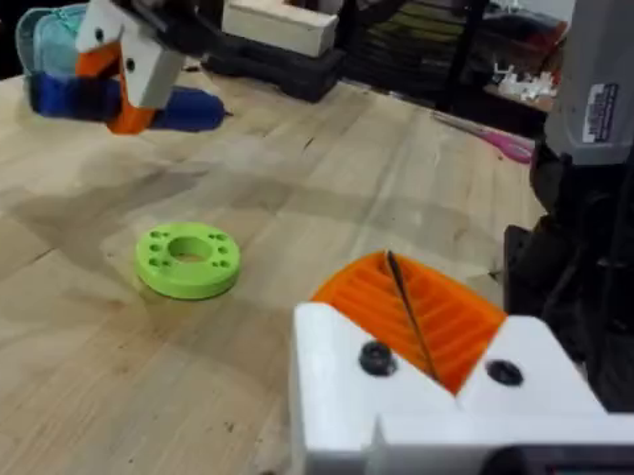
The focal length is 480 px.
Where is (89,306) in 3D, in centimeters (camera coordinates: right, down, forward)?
(-17.5, 5.3, 35.4)

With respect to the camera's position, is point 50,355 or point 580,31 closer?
point 50,355

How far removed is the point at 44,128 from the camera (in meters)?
0.563

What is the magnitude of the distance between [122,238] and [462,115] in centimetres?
175.6

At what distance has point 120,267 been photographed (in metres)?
0.398

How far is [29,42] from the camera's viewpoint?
0.630m

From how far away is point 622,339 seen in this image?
18.28 inches

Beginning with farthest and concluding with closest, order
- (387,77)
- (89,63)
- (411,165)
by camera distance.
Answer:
(387,77) → (411,165) → (89,63)

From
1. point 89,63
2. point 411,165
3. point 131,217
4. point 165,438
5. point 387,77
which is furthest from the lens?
point 387,77

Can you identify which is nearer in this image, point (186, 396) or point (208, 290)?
point (186, 396)

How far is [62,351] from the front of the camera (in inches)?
12.48

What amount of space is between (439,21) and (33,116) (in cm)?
146.3

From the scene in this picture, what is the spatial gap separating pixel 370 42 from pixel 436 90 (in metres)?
0.289

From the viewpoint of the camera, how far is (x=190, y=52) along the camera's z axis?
363mm

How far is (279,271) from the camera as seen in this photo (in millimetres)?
447

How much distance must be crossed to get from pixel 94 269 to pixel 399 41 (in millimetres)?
1573

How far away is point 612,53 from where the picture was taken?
0.381 m

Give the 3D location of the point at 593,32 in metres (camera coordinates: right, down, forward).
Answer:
(0.204, -0.152, 0.380)

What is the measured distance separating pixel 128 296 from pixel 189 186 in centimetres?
18.8

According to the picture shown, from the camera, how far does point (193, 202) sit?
1.663 ft

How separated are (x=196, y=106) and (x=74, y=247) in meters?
0.175

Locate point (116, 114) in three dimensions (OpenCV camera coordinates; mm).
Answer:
(-171, -106, 399)
